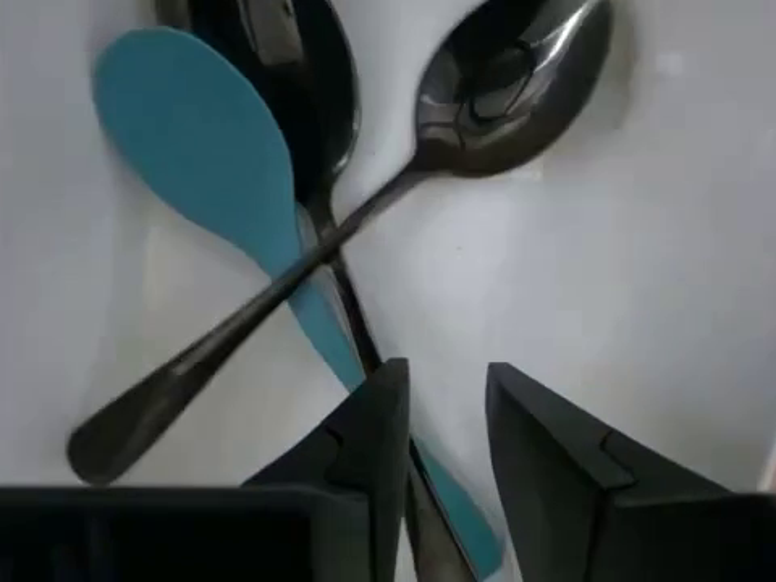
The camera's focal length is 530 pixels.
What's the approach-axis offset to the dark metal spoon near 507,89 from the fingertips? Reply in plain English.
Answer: 3.9 cm in the pointing direction.
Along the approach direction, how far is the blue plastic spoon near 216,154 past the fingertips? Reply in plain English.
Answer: 3.4 cm from the fingertips.
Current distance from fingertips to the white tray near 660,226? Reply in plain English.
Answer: Around 8.3 cm, I'd say.
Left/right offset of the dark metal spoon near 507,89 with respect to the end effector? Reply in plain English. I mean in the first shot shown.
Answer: Close to 1.4 cm to the right.
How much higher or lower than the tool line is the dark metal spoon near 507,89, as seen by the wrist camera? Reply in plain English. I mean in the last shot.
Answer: It's 5.8 cm up.
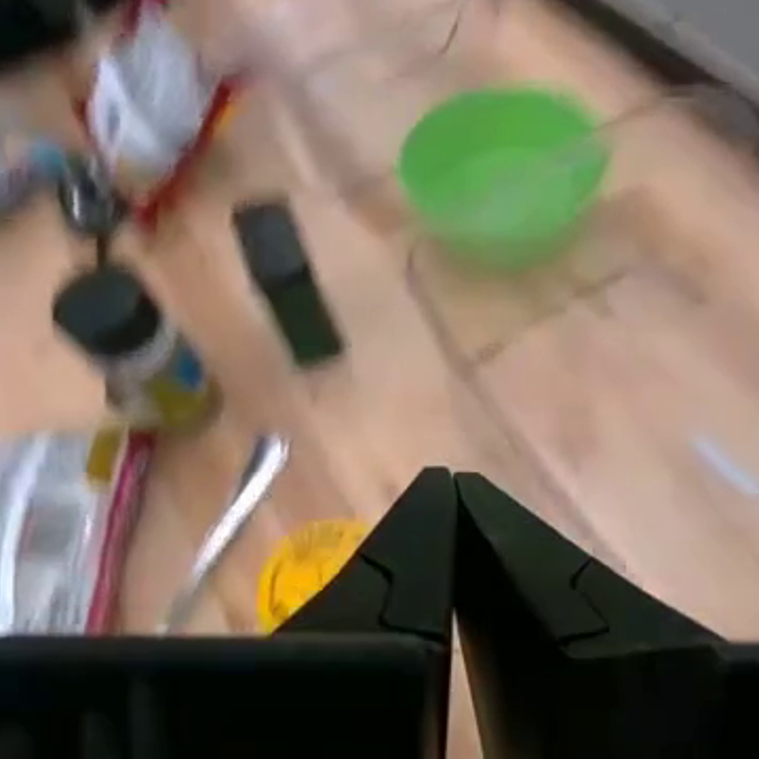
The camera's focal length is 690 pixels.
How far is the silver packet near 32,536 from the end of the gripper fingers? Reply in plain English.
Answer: 28.3 cm, roughly.
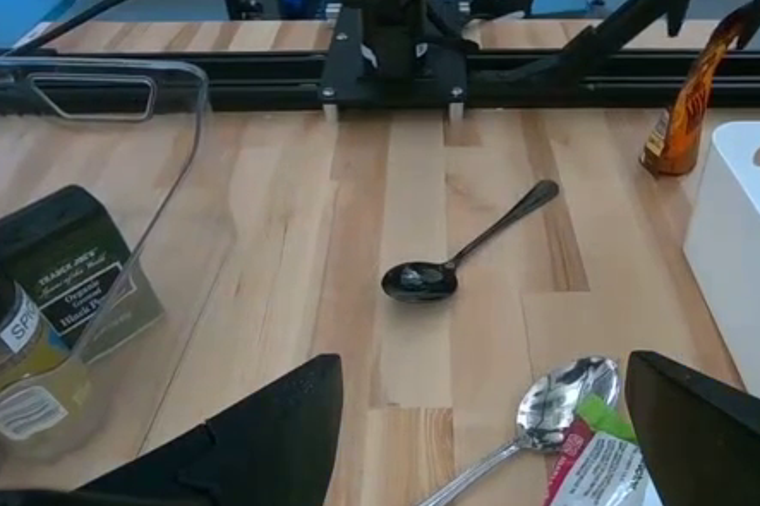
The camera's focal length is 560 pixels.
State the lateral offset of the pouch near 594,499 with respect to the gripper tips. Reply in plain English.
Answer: Close to 5.1 cm to the right.
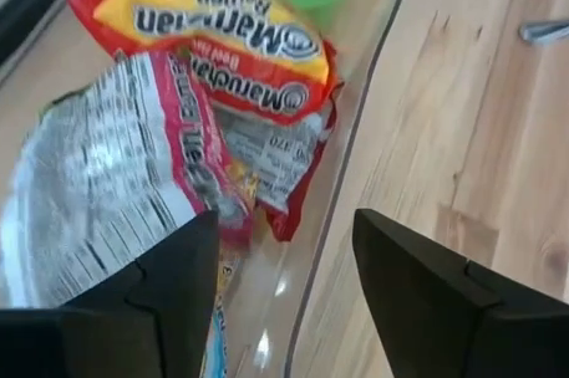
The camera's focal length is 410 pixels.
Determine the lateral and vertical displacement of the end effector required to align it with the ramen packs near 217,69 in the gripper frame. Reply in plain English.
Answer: I'd say 2.8 cm to the left and 3.0 cm up.
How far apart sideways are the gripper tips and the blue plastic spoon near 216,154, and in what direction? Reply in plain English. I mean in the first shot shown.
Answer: 5.6 cm to the left.
